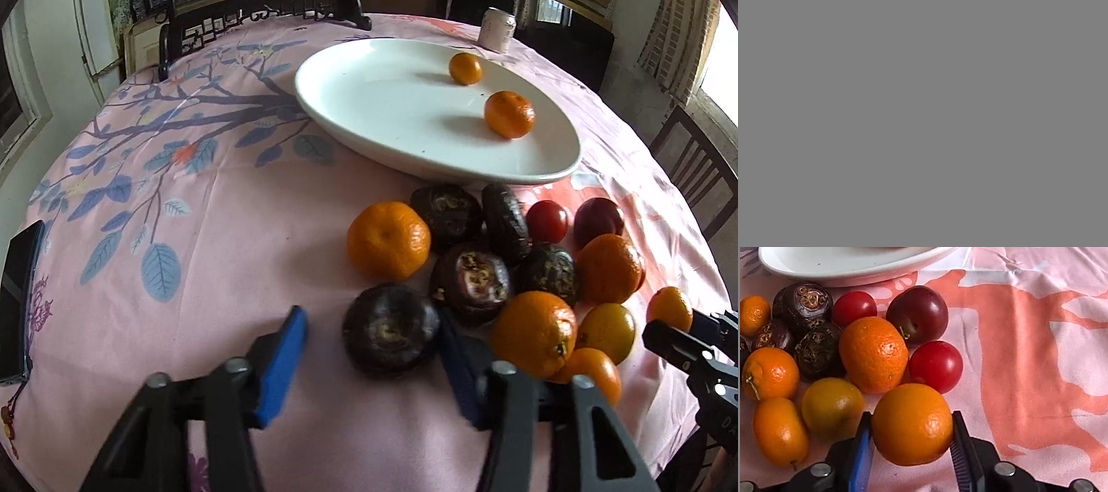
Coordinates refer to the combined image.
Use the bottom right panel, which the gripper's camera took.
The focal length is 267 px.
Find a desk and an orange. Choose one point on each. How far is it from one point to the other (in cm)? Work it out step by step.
Desk: pixel (1091, 372), depth ≈ 15.0 cm
Orange: pixel (913, 423), depth ≈ 10.1 cm
Gap across the image ≈ 12.0 cm
Depth gap = 15.0 − 10.1 = 4.9 cm
Distance = √(gap across the image² + depth gap²) = √(12.0² + 4.9²) = 13.0 cm
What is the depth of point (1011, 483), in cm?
6.7
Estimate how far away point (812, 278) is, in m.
0.190
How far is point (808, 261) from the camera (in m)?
0.254
